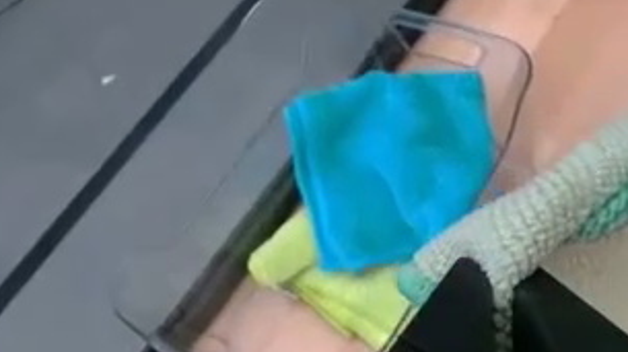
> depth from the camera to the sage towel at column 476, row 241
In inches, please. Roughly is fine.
Estimated at 4 in.
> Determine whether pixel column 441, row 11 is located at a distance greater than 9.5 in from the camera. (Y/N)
Y
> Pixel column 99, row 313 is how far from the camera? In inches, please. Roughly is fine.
Close to 68 in.
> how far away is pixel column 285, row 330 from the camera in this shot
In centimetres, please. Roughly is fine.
Approximately 47 cm.
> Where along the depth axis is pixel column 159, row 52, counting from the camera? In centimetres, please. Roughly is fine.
About 222 cm.
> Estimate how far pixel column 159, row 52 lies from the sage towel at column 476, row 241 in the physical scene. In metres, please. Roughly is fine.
About 2.21 m apart.
